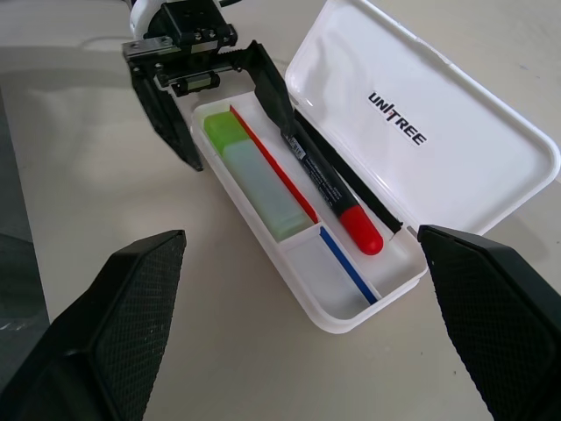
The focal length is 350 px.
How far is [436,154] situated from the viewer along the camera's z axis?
216 mm

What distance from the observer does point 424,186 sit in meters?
0.22

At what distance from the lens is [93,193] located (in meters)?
0.25

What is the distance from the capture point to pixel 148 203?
247mm

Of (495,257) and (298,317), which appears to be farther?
(298,317)

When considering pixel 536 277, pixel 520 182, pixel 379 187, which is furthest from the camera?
pixel 379 187

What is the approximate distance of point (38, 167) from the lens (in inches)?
9.97

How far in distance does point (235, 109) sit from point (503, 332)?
0.25m

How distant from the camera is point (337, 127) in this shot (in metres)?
0.27

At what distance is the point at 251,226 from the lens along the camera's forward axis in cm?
24.1

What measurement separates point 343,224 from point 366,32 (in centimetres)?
14.0

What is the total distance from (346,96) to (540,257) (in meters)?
0.18

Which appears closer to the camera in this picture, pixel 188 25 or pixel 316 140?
pixel 188 25

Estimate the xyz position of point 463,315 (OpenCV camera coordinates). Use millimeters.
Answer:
(44, 24, 80)

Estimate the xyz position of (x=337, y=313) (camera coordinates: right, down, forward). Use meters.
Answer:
(0.038, 0.063, 0.209)

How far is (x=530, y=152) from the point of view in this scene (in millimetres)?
182

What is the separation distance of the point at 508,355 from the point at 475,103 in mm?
175

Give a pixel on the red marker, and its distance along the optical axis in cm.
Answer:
(337, 196), 23.9 cm
